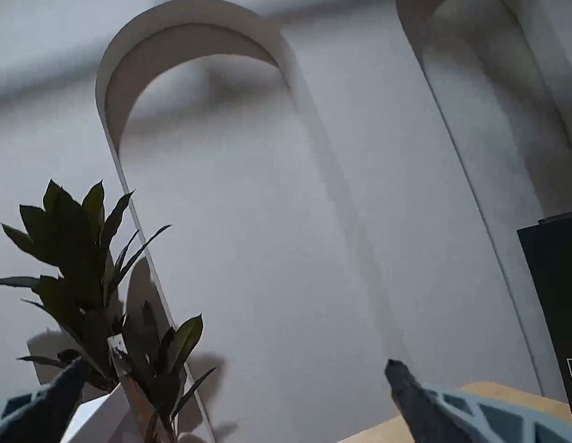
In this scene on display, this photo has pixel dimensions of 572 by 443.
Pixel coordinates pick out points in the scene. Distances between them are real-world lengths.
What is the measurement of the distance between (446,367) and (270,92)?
133.0 centimetres

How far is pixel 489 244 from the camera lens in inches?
72.50

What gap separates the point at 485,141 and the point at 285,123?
947 mm

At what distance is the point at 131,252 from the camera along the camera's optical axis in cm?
157.2

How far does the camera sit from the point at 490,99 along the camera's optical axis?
7.204ft

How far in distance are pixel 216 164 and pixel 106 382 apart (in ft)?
3.152

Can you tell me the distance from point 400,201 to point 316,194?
1.126ft

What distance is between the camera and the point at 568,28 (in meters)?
2.127

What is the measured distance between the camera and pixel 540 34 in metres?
2.193

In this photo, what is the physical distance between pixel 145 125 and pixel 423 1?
4.781 ft

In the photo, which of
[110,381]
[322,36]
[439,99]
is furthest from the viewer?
[439,99]

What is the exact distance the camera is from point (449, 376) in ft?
5.657

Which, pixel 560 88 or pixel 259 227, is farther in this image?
pixel 560 88

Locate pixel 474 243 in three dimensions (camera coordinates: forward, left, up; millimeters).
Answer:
(1831, -754, -79)

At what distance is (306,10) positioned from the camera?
1867mm

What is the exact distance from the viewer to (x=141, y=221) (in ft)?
5.856

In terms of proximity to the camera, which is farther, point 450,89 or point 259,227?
point 450,89

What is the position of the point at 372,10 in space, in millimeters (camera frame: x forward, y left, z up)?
(1927, -365, 886)

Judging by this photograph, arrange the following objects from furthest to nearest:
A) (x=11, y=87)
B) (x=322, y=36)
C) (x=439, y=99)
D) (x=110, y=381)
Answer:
(x=439, y=99)
(x=322, y=36)
(x=11, y=87)
(x=110, y=381)

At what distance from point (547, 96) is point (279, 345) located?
179.8 cm

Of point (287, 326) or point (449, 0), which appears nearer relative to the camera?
point (287, 326)

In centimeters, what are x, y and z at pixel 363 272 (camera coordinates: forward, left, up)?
(187.1, -32.1, -20.3)

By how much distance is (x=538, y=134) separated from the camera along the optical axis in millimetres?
2214
